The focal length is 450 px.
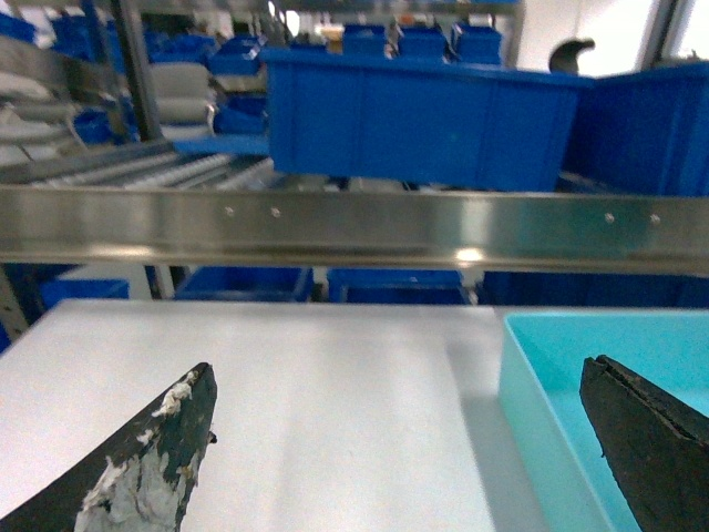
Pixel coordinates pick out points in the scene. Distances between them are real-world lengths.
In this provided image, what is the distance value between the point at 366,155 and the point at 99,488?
649mm

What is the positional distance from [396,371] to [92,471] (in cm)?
47.0

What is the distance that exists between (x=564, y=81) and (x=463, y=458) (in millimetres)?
513

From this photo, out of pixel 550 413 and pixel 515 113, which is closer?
pixel 550 413

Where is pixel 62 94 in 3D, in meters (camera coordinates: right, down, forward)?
(-0.762, -0.460, 1.131)

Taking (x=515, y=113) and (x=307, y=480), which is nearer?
(x=307, y=480)

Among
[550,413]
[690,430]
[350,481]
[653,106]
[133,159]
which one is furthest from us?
[133,159]

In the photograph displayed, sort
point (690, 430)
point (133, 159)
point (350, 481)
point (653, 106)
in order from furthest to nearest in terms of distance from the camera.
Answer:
point (133, 159) > point (653, 106) > point (350, 481) > point (690, 430)

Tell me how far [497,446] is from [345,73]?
51.3cm

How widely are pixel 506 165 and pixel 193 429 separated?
665 mm

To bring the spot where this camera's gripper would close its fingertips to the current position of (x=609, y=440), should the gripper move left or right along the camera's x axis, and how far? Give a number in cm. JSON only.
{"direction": "right", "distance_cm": 4.3}

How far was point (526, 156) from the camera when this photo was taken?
2.183 feet

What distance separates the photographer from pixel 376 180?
0.694 m

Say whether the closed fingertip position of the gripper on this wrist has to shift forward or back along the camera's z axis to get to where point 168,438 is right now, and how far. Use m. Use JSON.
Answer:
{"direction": "back", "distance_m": 0.022}

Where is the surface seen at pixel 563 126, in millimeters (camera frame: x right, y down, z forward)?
(288, -216, 646)

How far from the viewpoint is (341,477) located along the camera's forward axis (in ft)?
1.313

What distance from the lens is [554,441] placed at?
1.093ft

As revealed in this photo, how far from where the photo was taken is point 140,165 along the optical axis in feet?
3.294

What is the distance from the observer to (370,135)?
0.663 metres

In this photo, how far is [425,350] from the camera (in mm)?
557

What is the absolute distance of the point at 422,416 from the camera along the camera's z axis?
0.463 metres

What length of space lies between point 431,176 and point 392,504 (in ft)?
1.544

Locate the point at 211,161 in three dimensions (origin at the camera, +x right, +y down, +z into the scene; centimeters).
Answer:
(-36.6, -27.6, 107.3)

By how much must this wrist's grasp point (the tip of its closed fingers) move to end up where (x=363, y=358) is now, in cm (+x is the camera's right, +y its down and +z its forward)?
(-0.9, 7.8, 44.4)

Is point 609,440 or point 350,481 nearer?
point 609,440

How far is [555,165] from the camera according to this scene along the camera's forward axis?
672mm

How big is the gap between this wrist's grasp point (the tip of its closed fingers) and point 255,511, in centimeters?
33.6
